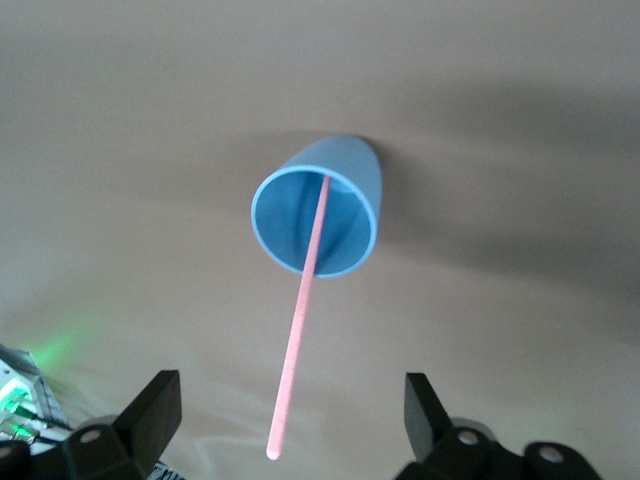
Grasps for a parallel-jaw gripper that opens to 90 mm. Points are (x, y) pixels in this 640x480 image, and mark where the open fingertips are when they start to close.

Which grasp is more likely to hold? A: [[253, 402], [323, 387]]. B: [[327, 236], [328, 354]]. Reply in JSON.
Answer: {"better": "A", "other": "finger_hits_object"}

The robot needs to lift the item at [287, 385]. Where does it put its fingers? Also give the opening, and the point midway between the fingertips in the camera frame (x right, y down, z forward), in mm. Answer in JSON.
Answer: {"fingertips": [[281, 361], [291, 417]], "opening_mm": 50, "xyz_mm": [-21, 86, 223]}

